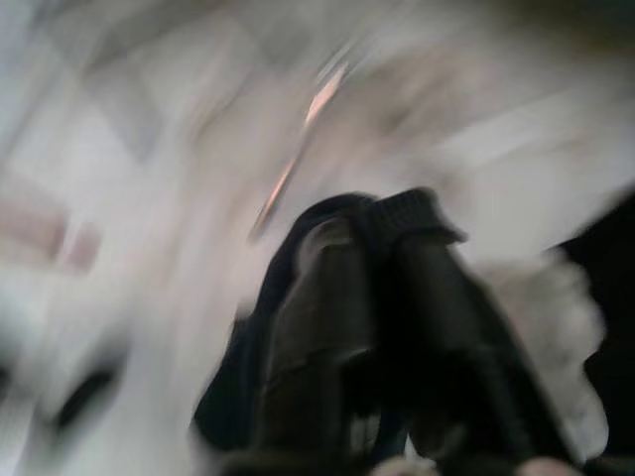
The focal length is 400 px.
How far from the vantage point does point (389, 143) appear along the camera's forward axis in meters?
0.966

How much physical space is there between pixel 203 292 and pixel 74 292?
26.1 cm

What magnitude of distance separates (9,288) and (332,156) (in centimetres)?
73.5

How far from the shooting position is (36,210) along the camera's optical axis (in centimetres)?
85.6

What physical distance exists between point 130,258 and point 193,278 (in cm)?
14.2

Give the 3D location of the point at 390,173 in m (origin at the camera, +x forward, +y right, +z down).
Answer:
(0.932, 0.168, -0.138)

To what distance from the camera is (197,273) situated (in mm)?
825

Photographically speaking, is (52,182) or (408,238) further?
(52,182)

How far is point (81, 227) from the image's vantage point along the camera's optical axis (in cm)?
84.8

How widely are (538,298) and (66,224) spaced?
1020 mm

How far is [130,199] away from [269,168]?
312 millimetres

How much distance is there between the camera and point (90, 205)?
0.864m

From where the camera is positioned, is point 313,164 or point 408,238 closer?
point 408,238

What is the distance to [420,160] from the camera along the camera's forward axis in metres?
0.952

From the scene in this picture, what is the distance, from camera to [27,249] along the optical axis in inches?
32.65

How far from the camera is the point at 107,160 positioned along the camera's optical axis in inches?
35.56

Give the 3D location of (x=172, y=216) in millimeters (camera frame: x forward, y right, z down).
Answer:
(864, -316, -34)

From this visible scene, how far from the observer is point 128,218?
0.858 meters

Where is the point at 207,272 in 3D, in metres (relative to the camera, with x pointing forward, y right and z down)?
(0.827, -0.228, 0.082)

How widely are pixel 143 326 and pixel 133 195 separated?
28.9 centimetres

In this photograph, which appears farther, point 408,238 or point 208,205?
point 208,205
